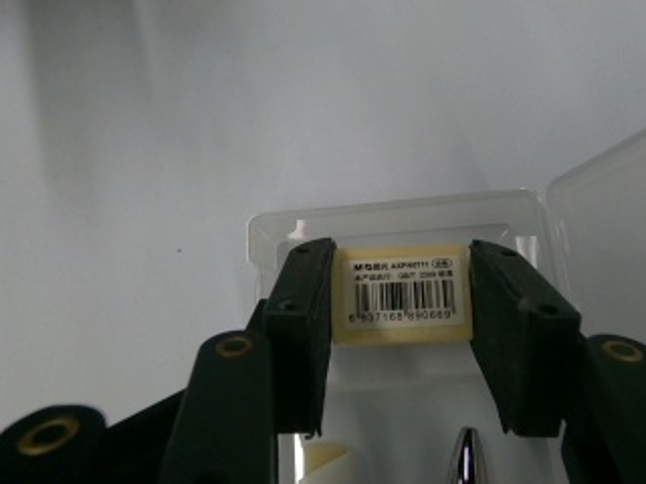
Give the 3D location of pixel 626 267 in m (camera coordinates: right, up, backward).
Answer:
(0.083, -0.007, -0.113)

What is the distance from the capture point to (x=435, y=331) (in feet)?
0.279

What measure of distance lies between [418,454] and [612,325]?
0.200ft

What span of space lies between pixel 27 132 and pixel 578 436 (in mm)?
181

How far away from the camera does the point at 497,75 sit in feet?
0.443

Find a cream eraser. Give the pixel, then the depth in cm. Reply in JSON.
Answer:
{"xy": [404, 273], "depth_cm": 8.7}

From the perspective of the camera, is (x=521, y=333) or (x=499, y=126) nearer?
(x=521, y=333)

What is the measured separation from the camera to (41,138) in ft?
0.510

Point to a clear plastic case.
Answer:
(394, 214)

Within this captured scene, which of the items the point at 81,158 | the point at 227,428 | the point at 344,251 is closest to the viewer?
the point at 227,428

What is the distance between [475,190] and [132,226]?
10.5 centimetres

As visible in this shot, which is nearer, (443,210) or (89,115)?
(443,210)

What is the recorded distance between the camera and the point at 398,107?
137 millimetres

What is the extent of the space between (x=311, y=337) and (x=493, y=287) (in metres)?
0.033

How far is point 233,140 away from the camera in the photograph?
14.3 cm

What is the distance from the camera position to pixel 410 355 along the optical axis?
116mm

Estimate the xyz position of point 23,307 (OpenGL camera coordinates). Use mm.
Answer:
(-90, -20, -139)

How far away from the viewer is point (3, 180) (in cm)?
15.3

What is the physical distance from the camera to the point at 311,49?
14.9 cm
